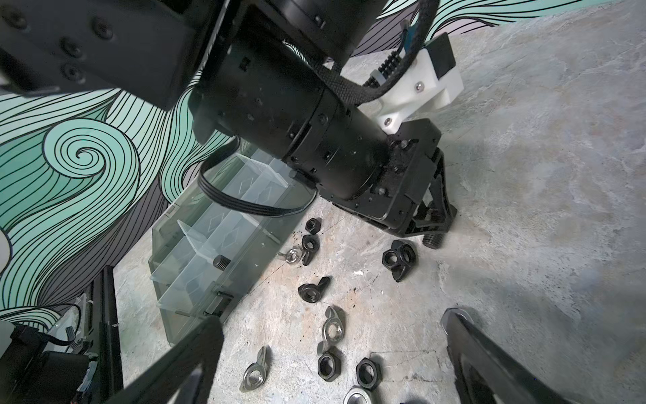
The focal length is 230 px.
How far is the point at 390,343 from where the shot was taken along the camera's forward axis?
0.621ft

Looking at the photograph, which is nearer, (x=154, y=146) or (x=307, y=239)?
(x=307, y=239)

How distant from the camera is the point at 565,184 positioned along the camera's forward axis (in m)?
0.192

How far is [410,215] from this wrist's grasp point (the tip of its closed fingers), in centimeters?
7.8

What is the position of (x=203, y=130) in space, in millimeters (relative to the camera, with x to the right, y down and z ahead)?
(-74, -36, 129)

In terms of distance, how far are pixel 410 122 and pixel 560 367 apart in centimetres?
17.0

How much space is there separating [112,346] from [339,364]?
1.369ft

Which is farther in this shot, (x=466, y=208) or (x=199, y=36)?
(x=466, y=208)

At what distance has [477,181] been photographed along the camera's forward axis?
231mm

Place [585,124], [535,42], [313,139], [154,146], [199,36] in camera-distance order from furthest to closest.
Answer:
[154,146], [535,42], [585,124], [313,139], [199,36]

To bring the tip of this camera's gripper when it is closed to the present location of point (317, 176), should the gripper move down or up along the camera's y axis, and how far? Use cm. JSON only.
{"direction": "up", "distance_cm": 6.3}

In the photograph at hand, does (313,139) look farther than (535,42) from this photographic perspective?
No

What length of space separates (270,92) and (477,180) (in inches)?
8.53

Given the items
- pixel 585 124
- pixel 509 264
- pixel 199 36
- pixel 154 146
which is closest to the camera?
pixel 199 36

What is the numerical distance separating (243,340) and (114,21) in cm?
27.8

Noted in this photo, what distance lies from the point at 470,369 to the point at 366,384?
127 mm

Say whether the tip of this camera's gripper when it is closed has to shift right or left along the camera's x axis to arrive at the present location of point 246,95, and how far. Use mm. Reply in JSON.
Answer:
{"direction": "left", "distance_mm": 42}

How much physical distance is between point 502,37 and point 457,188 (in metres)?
0.267

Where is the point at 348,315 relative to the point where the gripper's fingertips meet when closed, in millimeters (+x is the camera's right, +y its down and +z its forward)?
(17, 56, 125)

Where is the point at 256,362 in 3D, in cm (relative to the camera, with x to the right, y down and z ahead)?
(-7.4, 15.2, 22.3)

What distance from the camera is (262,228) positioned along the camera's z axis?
0.931 ft

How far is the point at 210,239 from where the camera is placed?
0.305 m

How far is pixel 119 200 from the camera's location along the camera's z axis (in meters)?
0.566

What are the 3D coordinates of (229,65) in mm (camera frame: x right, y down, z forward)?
(-48, -59, 107)

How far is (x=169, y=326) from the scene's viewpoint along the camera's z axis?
0.265m

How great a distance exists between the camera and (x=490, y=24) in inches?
15.07

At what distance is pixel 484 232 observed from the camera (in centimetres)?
20.3
